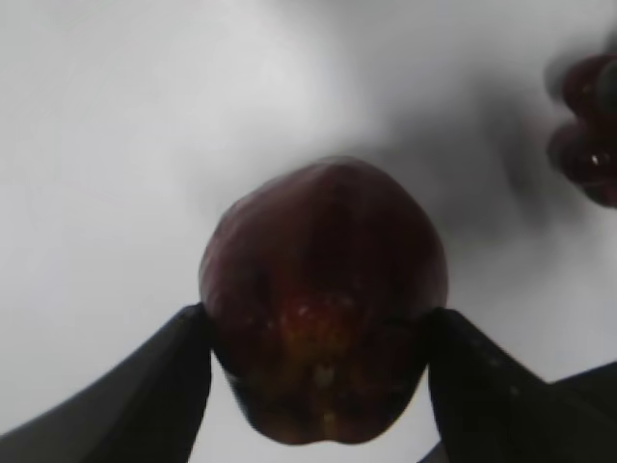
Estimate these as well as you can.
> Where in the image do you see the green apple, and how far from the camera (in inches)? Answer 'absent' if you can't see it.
absent
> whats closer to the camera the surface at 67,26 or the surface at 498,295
The surface at 67,26 sits closer.
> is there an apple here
Yes
